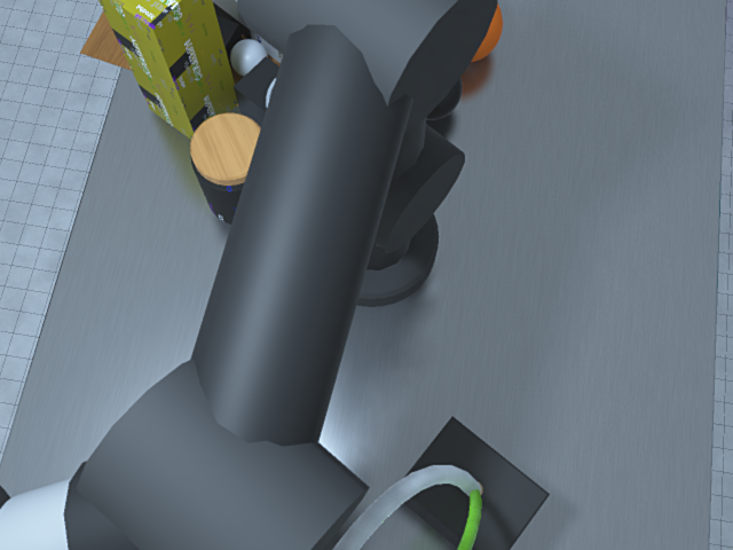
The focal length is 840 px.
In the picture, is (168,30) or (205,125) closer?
(168,30)

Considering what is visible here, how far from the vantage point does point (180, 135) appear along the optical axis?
89.8 centimetres

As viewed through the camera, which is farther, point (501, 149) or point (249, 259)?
point (501, 149)

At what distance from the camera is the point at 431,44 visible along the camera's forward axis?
0.433 m

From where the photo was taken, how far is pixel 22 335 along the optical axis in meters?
1.590

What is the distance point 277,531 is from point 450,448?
331 millimetres

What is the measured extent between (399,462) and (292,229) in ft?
1.388

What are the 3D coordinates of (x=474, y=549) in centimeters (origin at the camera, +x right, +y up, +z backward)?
(8.7, -22.0, -67.2)

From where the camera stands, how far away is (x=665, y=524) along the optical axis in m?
0.770

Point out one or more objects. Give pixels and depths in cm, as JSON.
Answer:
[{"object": "ball", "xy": [246, 55], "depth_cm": 88.5}, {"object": "jar", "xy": [223, 159], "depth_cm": 76.7}]

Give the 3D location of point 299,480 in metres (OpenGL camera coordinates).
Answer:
(-0.032, -0.098, -0.401)

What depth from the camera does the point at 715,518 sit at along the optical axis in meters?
1.484

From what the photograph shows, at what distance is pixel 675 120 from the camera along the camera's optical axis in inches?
35.69

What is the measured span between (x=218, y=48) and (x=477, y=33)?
389mm

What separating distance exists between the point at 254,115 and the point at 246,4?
41.9 cm

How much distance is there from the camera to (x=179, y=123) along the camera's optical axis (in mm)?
874

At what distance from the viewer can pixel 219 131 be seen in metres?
0.777

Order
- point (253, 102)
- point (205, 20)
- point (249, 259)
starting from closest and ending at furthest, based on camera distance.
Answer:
point (249, 259), point (205, 20), point (253, 102)
